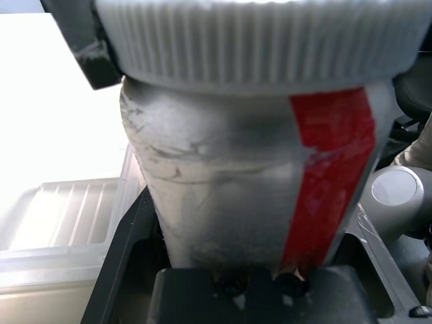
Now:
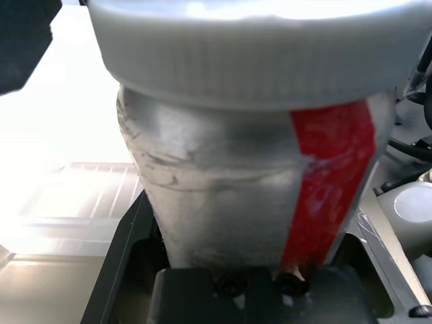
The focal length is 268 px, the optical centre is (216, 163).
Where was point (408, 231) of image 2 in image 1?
[383, 215]
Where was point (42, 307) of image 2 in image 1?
out of view
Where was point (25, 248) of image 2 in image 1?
[2, 283]
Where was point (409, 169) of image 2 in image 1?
[386, 150]
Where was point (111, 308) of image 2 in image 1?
on the gripper
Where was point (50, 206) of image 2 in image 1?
[26, 234]
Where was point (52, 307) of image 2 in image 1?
out of view
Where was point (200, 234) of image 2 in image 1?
moved
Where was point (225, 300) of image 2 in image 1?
on the gripper
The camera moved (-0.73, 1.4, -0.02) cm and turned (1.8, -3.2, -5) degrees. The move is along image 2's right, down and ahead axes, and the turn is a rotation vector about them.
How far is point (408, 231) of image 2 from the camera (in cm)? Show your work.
Same point in image 1: (383, 215)
Lens distortion: small
Without the rotation = (383, 215) rotated by (-1.8, 3.2, 5) degrees = (400, 242)
Shift in y = 242 - 231 = 11 px
Pixels from centre = 242 - 163 = 79 px
Depth = (focal length × move down - pixels from centre × move ahead) / shift = (268 × 1.4 - 79 × (-0.02)) / 11 = (375.2 - (-1.58)) / 11 = 376.78 / 11 = 34.3 cm
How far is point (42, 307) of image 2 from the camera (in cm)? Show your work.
Same point in image 1: out of view, so can't triangulate
Depth by eye ≈ 15.4 cm
